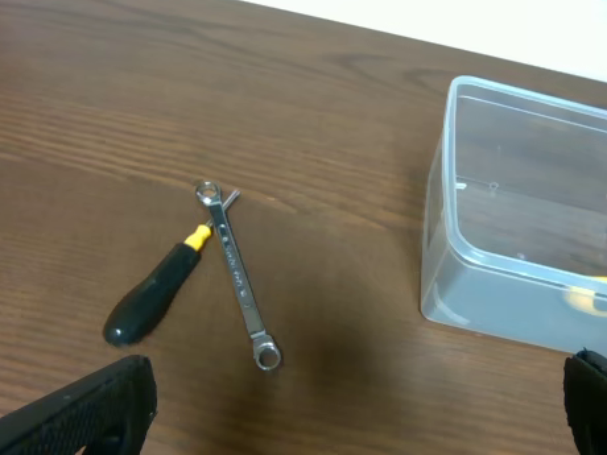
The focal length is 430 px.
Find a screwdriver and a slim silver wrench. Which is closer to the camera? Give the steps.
Screwdriver: at (137, 314), depth ≈ 26.5 cm
Slim silver wrench: at (207, 190), depth ≈ 35.8 cm
Compare the depths: 26.5 < 35.8
Closer to the camera: screwdriver
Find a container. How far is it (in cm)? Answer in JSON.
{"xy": [560, 176], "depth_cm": 39.6}
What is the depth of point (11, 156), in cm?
35.4
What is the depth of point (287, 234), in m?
0.347
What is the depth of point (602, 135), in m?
0.356
